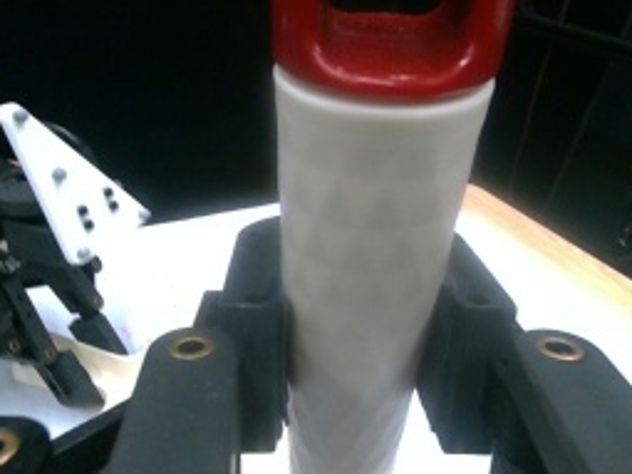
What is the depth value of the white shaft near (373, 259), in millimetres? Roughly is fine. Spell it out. Seventy-three millimetres
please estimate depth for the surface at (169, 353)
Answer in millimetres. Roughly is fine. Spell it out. Seventy-one millimetres
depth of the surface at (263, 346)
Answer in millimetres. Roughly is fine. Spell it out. Seventy-nine millimetres
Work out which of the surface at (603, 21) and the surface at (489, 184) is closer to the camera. The surface at (603, 21)
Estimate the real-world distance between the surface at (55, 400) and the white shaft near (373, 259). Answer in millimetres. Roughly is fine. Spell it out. Three hundred five millimetres
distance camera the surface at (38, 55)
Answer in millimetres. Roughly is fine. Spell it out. Nine hundred fifty-four millimetres
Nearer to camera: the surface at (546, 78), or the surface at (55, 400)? The surface at (55, 400)
